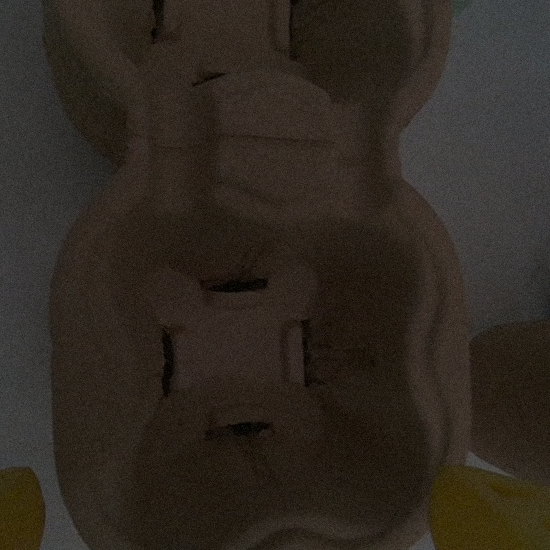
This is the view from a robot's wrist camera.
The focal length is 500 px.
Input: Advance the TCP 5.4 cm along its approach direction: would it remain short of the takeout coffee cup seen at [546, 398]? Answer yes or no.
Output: yes
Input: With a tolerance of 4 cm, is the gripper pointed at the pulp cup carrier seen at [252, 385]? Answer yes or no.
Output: yes
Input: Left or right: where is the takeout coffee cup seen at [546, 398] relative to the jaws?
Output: right
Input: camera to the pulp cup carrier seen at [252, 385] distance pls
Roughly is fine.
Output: approximately 16 cm
